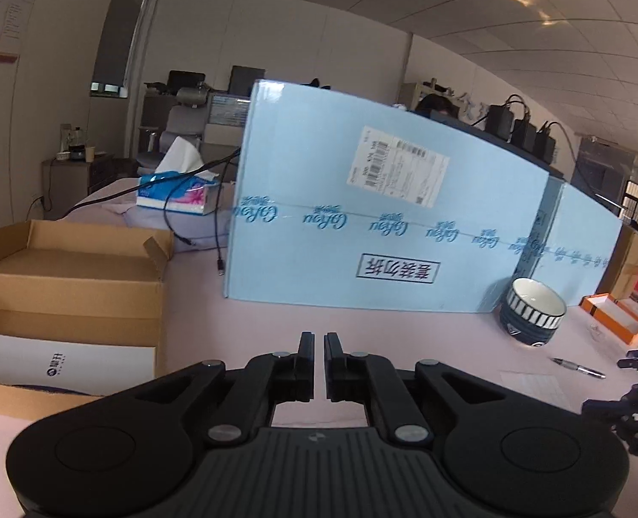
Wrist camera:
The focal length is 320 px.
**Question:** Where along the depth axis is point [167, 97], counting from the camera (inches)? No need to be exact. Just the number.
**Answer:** 118

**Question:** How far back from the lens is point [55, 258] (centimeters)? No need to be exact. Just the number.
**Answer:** 36

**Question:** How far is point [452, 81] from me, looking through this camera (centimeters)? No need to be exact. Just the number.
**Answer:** 390

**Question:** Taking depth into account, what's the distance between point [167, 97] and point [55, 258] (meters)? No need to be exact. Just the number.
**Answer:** 3.47

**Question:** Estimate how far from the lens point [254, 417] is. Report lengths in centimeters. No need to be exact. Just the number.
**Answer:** 6

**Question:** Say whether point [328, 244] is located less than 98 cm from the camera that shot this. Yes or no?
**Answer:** Yes

